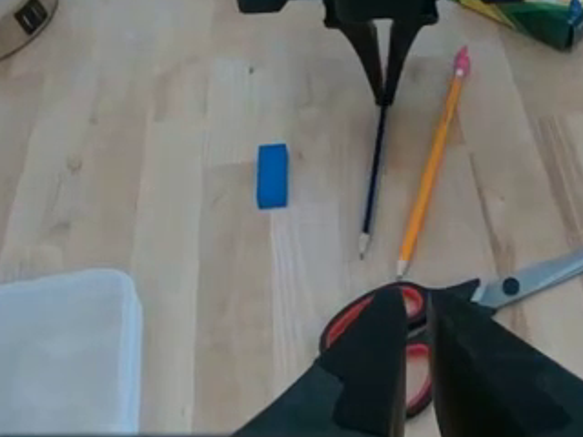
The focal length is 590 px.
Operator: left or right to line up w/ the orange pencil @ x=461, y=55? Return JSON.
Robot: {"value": "right"}
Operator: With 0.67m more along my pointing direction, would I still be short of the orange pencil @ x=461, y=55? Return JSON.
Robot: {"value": false}
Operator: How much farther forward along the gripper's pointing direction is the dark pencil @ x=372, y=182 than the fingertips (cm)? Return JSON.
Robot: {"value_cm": 28.7}
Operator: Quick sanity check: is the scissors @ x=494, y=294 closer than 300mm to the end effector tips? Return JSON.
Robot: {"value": true}
